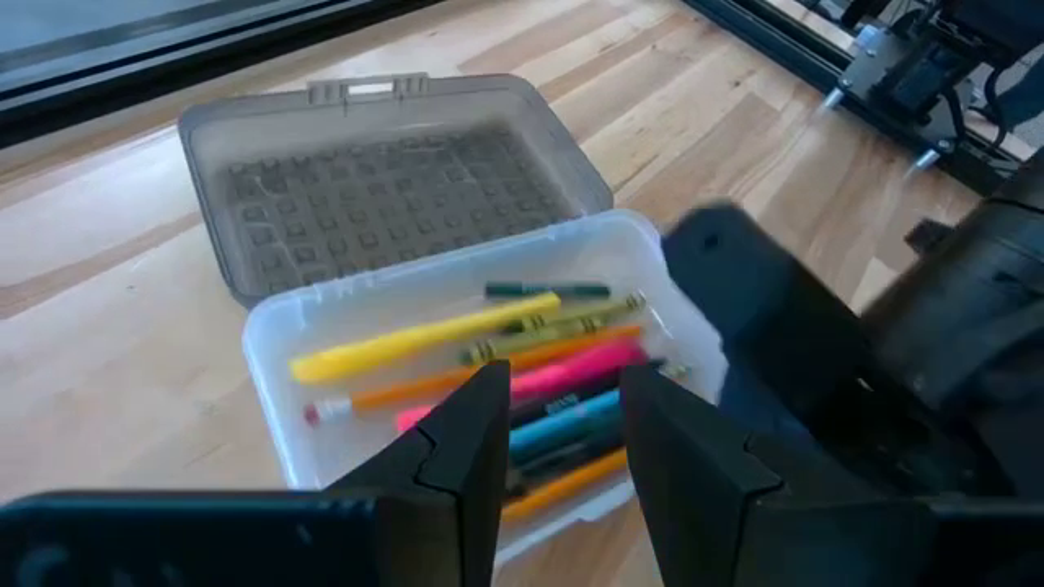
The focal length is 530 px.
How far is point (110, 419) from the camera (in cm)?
21.9
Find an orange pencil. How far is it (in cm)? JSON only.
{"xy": [578, 480], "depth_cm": 25.5}
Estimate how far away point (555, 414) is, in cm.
26.6
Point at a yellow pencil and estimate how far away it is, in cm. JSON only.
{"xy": [356, 357], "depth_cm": 25.4}
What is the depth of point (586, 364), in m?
0.285
